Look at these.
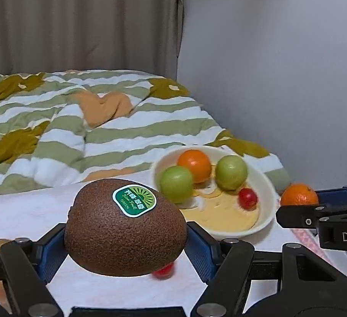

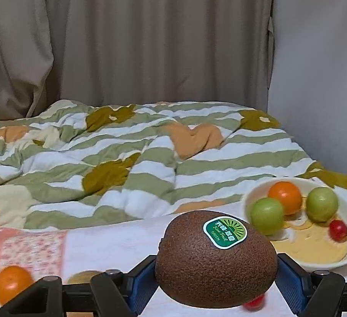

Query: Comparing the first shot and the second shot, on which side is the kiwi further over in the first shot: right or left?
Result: left
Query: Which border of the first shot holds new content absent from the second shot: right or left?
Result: right
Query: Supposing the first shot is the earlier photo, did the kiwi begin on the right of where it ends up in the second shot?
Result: no
